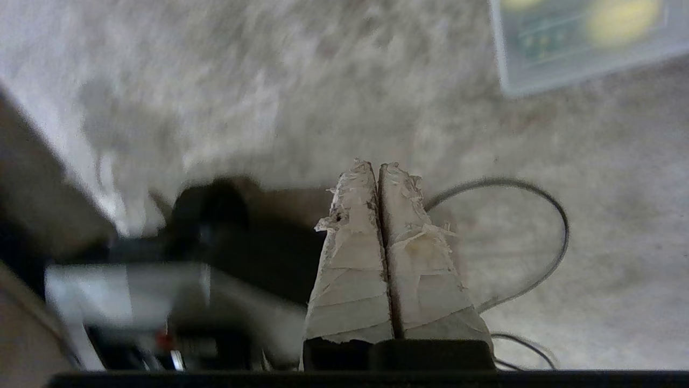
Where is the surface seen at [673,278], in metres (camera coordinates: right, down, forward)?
(0.543, 0.133, 0.574)

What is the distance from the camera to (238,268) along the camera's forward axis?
0.402m

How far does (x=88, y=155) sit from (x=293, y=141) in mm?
416

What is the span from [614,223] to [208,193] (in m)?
0.644

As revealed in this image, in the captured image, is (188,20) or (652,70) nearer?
(652,70)

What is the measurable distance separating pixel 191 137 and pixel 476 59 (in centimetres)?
46.5

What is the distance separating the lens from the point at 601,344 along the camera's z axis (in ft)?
2.221

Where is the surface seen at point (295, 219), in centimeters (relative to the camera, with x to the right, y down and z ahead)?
(-9.4, 4.0, 65.2)

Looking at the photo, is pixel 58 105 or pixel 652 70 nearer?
pixel 652 70

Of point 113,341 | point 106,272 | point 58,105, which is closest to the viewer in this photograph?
point 106,272

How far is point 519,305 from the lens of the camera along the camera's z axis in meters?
0.659

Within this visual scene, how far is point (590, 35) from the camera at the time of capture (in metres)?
0.375

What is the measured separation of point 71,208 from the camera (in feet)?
2.479

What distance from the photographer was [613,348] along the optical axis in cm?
67.7

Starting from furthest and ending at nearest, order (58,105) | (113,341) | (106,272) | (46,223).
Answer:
(46,223) → (58,105) → (113,341) → (106,272)

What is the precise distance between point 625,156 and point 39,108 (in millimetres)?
959

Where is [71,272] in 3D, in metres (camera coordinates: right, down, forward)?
(-0.336, 0.091, 0.424)

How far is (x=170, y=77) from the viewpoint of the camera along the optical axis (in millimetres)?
545

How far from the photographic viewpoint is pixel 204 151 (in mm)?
606

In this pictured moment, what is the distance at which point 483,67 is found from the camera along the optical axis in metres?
0.459

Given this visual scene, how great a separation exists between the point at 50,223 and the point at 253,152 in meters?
0.573

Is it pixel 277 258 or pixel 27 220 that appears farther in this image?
pixel 27 220

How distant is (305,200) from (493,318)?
1.437ft
